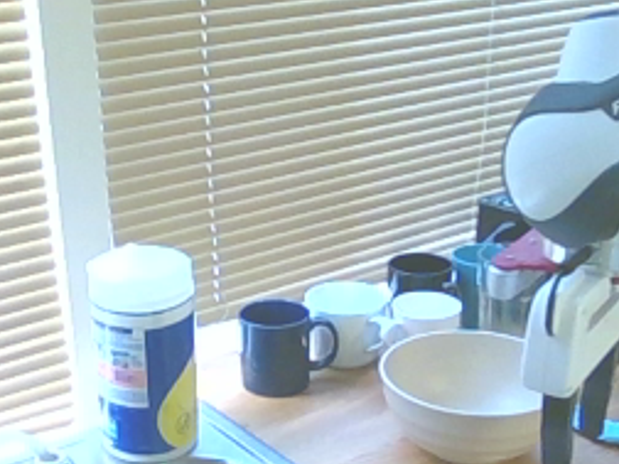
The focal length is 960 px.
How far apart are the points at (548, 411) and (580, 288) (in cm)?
11.2
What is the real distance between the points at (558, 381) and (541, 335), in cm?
3.5
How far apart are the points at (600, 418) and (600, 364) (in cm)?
4.9
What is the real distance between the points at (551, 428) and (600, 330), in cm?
8.4
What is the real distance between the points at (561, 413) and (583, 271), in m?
0.110
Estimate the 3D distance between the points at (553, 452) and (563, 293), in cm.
14.9
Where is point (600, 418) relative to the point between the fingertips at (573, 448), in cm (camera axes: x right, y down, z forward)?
3.0, -2.2, 1.9
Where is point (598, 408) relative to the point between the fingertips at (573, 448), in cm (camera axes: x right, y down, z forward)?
2.8, -3.1, 1.7
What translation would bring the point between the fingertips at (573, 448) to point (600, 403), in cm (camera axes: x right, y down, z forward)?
2.9, -3.5, 1.5
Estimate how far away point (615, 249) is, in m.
0.678
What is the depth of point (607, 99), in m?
0.523
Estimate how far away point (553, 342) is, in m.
0.666
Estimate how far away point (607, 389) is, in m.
0.797
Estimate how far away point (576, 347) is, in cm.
66.6
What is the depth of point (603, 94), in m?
0.528
